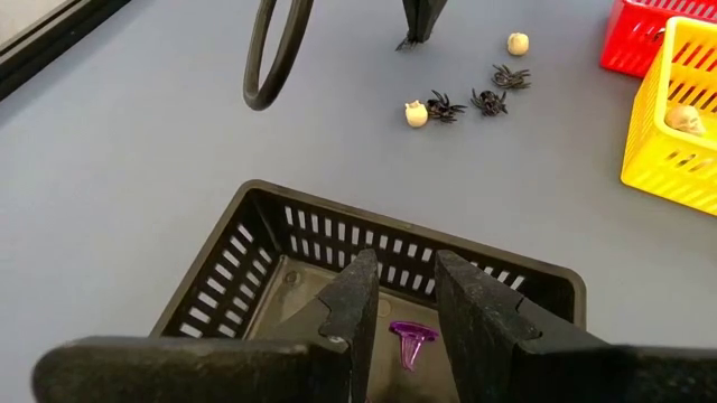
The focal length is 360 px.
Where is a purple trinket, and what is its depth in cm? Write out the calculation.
Pixel: (409, 343)
Endpoints: (390, 326), (419, 348)
Size in the image = sqrt((419 - 390)^2 + (348 - 326)^2) = 36 px
Physical size: about 1.8 cm
Depth = focal length * physical size / size in the image = 360 * 1.8 / 36 = 18.0 cm
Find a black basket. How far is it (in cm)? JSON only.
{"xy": [224, 279], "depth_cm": 16.2}
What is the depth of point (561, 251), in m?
0.210
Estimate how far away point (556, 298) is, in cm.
14.9
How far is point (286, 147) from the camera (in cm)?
25.0
